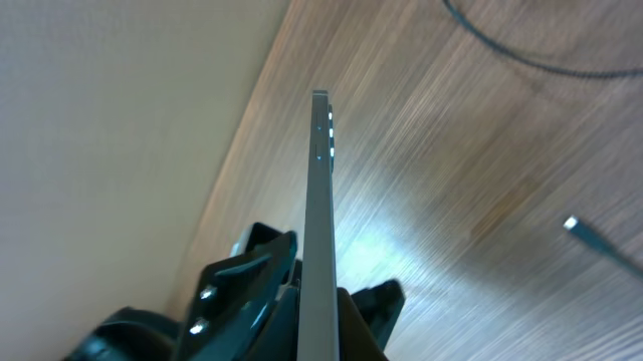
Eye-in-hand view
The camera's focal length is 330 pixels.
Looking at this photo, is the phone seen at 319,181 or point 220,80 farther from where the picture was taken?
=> Point 220,80 is further.
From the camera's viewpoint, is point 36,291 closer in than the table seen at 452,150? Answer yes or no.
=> No
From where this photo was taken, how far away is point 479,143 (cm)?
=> Roughly 32.9 cm.
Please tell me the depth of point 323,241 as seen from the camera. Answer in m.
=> Roughly 0.088 m.
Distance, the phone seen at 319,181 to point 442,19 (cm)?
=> My estimate is 31.3 cm.
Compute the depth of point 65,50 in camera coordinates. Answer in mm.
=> Estimated at 329 mm.
